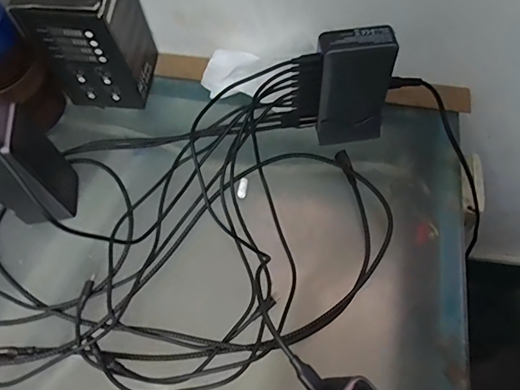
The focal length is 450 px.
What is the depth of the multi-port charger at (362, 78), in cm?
46.7
